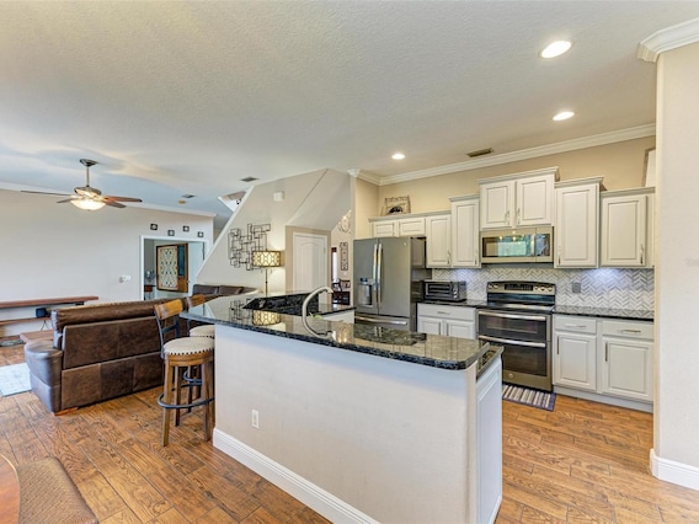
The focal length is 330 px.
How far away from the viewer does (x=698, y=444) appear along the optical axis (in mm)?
2107

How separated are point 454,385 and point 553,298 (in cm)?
315

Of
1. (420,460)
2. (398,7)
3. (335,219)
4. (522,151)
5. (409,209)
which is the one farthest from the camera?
(335,219)

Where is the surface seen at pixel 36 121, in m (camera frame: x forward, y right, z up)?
(3.03, -2.99, 1.34)

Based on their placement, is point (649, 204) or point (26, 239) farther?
point (26, 239)

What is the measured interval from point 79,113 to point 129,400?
2.80 m

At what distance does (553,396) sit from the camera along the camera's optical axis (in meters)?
3.49

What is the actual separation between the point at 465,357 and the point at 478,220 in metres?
3.14

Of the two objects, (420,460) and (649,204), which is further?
(649,204)

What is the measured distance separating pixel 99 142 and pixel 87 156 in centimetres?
73

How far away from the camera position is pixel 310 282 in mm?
6212

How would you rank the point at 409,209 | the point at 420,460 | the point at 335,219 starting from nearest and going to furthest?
1. the point at 420,460
2. the point at 409,209
3. the point at 335,219

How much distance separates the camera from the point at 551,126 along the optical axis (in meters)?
3.40

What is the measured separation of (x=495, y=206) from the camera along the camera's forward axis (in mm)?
3972

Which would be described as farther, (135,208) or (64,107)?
(135,208)

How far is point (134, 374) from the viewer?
344cm

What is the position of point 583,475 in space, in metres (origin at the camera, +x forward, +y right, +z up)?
(2.23, 1.53, -1.40)

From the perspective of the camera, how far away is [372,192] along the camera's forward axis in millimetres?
5196

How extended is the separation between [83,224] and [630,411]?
28.7 ft

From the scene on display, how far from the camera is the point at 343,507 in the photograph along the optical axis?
173 cm

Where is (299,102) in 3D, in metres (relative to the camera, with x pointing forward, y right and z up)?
(2.82, -0.43, 1.37)

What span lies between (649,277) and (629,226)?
605 mm

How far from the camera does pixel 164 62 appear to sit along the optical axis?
7.24 ft
